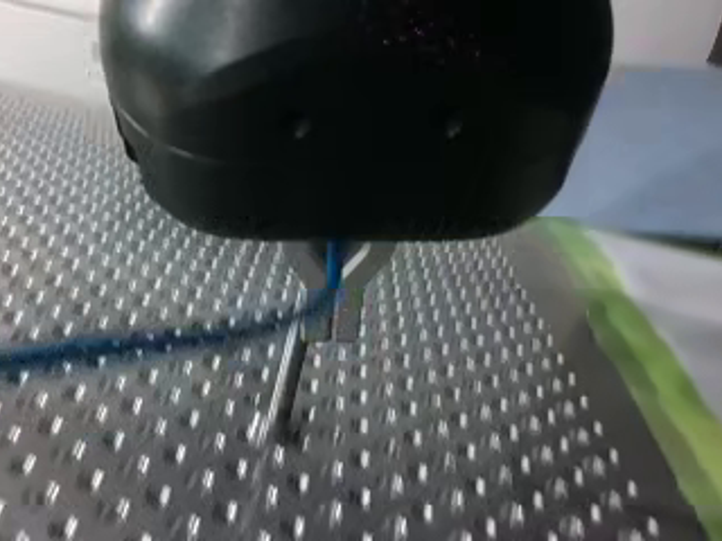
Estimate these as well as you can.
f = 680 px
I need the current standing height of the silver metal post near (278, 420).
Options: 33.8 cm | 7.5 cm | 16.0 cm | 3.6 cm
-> 3.6 cm
